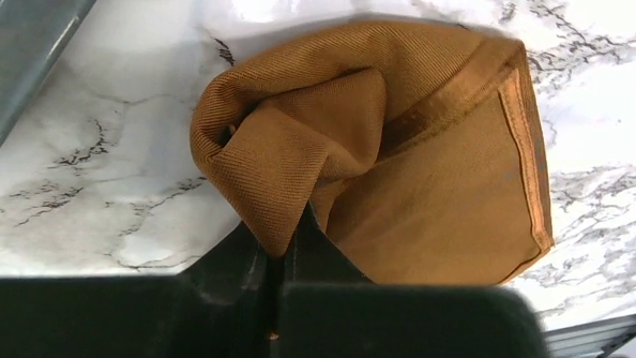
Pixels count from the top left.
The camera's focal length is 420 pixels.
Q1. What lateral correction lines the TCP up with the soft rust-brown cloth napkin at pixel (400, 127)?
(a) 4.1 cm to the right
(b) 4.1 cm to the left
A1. (a) 4.1 cm to the right

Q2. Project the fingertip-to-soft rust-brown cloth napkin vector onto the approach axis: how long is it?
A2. 1.9 cm

